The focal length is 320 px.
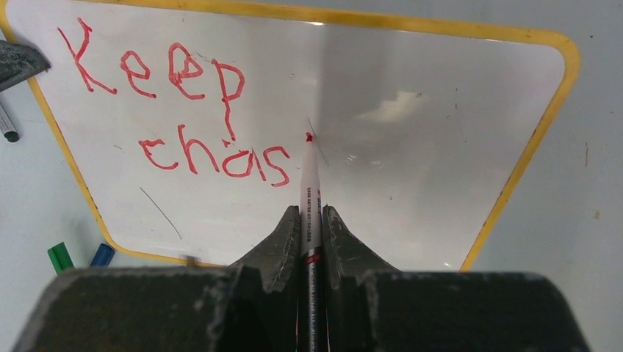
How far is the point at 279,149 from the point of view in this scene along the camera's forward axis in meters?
0.194

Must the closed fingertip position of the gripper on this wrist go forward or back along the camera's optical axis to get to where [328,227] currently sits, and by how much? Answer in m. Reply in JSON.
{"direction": "back", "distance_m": 0.038}

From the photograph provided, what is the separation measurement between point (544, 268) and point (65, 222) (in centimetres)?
46.0

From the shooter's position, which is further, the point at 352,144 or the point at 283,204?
the point at 283,204

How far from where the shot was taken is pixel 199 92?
17.8 cm

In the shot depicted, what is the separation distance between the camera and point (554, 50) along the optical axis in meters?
0.143

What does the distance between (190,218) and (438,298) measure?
23.6cm

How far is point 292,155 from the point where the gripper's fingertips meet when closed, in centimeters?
5.7

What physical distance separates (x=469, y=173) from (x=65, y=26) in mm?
238

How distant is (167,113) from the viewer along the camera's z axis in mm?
189

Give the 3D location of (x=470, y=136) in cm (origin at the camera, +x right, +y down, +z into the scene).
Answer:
(8.6, -2.2, 17.2)

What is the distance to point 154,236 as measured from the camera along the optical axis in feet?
0.856

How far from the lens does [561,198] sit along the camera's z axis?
0.298 metres

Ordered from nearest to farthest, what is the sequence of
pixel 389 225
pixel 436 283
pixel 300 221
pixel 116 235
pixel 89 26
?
1. pixel 436 283
2. pixel 300 221
3. pixel 89 26
4. pixel 389 225
5. pixel 116 235

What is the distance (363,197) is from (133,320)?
18.3cm

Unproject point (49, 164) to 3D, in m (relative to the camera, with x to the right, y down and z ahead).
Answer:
(-0.275, -0.013, 0.325)

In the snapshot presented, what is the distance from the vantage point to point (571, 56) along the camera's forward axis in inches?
5.64

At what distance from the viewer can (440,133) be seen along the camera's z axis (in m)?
0.174

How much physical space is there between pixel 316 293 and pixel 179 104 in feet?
0.469

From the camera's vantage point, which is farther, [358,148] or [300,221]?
[358,148]

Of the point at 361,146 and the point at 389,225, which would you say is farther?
the point at 389,225

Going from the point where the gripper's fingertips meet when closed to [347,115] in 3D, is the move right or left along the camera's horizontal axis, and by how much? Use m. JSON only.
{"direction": "right", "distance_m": 0.019}

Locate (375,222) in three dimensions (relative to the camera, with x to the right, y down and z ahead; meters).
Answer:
(0.042, 0.031, 0.219)

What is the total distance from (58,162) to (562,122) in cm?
51.6

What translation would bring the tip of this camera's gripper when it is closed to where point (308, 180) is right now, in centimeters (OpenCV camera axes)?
(-0.2, -1.6, 0.8)

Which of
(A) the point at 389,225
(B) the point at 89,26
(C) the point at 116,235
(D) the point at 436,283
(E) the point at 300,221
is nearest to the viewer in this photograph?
(D) the point at 436,283

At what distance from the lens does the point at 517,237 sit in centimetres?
29.1
